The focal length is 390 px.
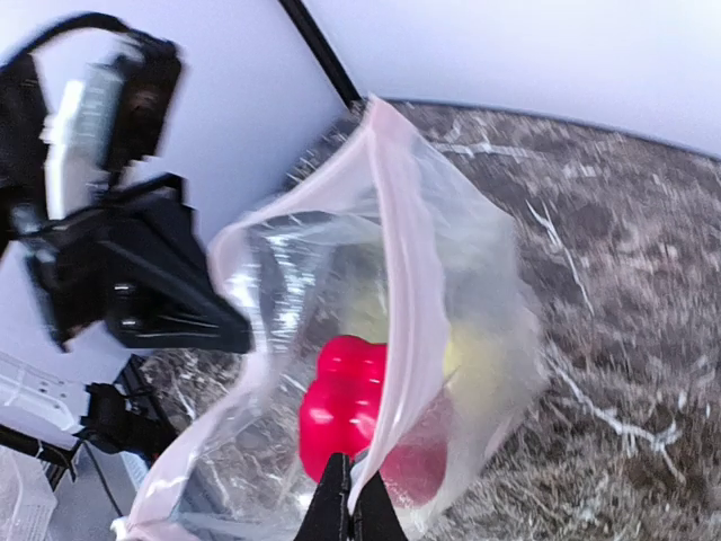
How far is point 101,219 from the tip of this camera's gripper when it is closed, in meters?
0.138

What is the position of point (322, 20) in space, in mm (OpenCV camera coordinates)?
(-56, -506, 668)

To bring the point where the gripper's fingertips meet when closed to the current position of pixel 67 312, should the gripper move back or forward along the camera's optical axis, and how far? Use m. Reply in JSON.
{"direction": "forward", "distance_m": 0.051}

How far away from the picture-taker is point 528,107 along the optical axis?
54.4 centimetres

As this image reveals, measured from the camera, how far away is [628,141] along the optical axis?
42.0 cm

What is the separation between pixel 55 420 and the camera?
1.209 ft

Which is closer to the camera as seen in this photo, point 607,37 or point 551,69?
point 607,37

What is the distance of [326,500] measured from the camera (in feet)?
0.224

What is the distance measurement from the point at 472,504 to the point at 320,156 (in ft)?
2.085

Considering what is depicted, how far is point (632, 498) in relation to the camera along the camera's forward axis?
23.3 centimetres

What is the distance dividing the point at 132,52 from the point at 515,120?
0.570 metres

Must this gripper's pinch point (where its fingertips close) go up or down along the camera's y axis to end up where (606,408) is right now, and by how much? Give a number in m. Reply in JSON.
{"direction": "down", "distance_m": 0.076}

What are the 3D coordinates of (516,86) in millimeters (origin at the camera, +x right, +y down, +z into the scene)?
(265, -294, 528)

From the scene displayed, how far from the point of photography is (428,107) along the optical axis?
0.655 m

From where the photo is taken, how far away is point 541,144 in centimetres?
48.9

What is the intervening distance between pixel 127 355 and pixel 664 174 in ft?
3.082

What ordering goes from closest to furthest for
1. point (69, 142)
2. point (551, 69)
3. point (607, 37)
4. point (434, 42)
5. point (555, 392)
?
point (69, 142)
point (555, 392)
point (607, 37)
point (551, 69)
point (434, 42)

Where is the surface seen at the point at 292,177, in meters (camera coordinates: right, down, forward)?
(-0.113, -0.183, 0.734)

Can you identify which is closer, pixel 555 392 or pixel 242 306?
pixel 242 306

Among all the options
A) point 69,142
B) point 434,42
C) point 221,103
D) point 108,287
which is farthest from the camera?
point 221,103

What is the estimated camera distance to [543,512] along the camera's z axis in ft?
0.875

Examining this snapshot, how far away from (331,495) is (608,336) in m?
0.363

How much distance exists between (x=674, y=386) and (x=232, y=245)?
0.388 m

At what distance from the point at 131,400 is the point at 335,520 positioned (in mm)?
682

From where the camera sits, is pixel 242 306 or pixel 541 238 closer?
pixel 242 306

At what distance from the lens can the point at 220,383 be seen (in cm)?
52.4

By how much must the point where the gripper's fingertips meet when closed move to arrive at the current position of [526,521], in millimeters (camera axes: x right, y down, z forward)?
(157, 171, 176)
